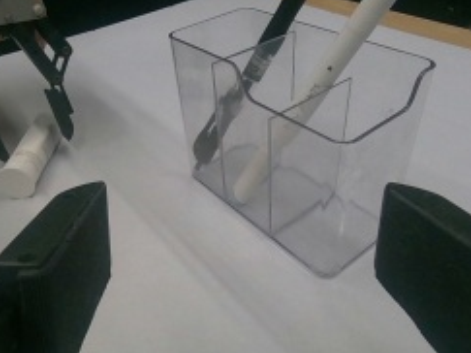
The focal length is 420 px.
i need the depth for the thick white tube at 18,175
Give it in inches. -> Its depth is about 11.5 in.
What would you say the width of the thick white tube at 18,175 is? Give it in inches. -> 0.9 in or so.
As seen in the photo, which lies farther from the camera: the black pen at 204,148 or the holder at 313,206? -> The black pen sits farther back.
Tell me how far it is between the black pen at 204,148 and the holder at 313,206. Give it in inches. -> I'd say 3.4 in.
